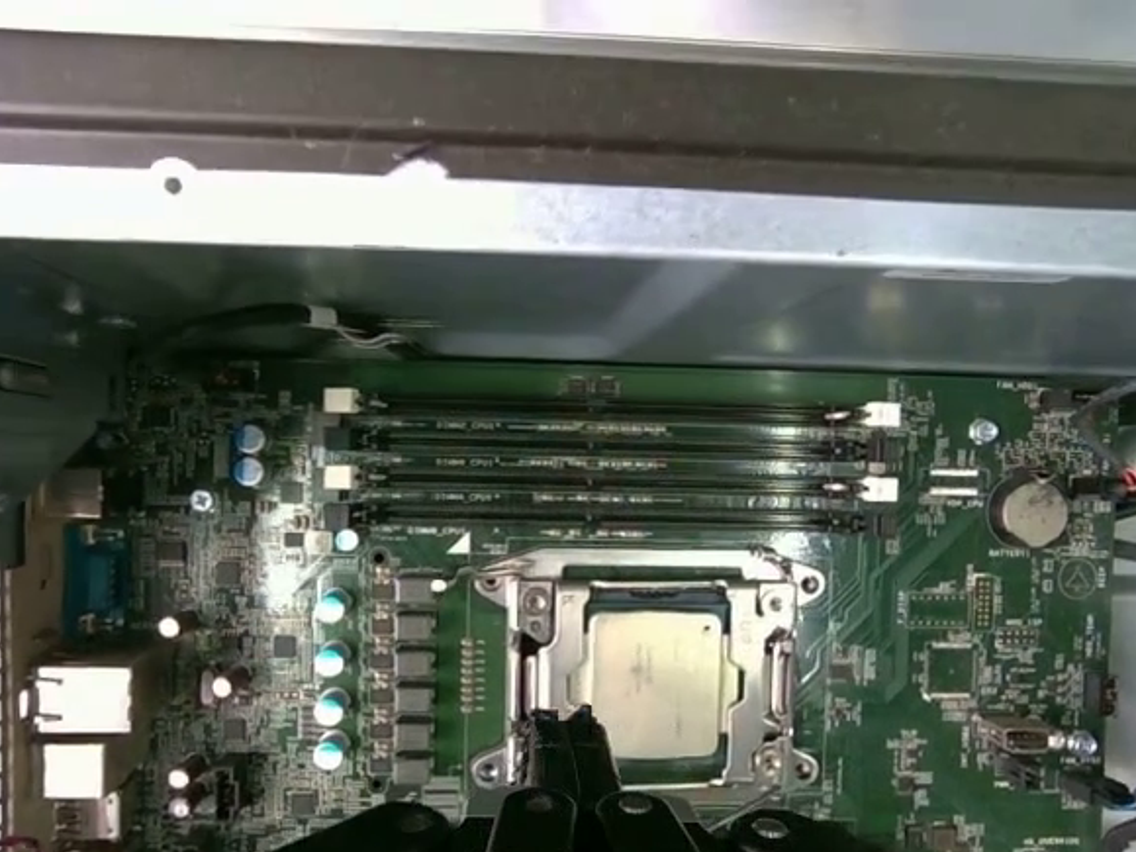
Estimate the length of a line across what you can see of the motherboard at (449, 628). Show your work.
Actual size ≈ 30.1 cm
Edge pixels: (75, 614), (1105, 655)
Size in pixels = √((1105 − 75)² + (655 − 614)²) = 1031 px
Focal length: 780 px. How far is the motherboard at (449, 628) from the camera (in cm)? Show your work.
Depth = focal length × actual size ÷ size in pixels = 780 × 30.1 ÷ 1031 = 22.8 cm
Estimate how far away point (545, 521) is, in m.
0.223
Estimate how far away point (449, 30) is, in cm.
7.1
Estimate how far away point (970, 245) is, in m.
0.076
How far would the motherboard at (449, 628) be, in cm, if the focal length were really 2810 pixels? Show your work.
Depth = focal length × actual size ÷ size in pixels = 2810 × 30.1 ÷ 1031 = 82.0 cm
